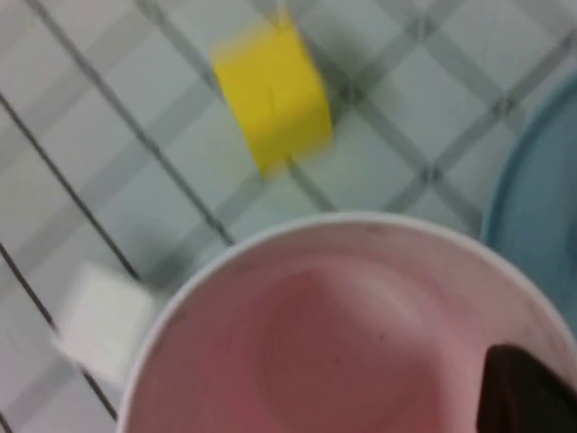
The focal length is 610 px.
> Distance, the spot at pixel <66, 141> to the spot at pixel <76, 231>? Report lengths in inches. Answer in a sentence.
A string stretched from the spot at pixel <66, 141> to the spot at pixel <76, 231> would measure 1.8 in.
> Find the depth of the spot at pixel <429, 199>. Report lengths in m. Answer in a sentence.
Looking through the camera, the spot at pixel <429, 199> is about 0.261 m away.
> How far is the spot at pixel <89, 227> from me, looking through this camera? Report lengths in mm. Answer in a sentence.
In camera coordinates, the spot at pixel <89, 227> has a depth of 280 mm.
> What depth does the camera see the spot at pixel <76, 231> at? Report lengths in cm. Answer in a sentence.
Along the camera's viewing axis, the spot at pixel <76, 231> is 28.1 cm out.
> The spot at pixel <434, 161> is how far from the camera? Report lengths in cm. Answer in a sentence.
The distance between the lens and the spot at pixel <434, 161> is 26.4 cm.
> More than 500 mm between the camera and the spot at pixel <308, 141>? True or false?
False.
